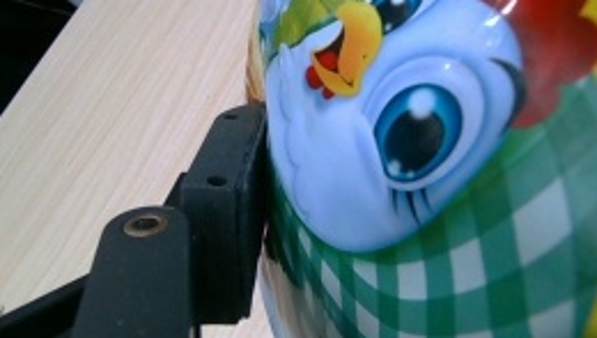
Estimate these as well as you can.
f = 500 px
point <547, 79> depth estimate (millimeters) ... 40
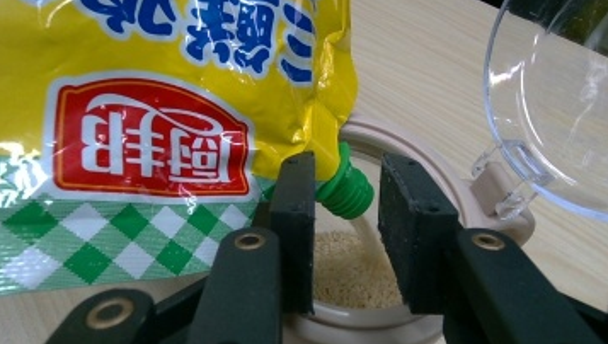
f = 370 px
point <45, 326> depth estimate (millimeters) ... 164
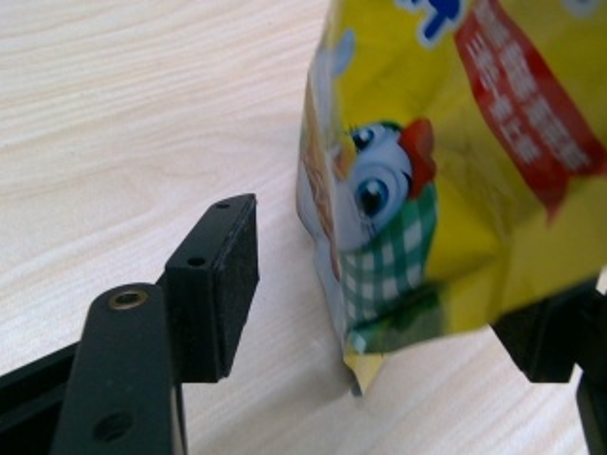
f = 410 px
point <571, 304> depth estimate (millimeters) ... 73
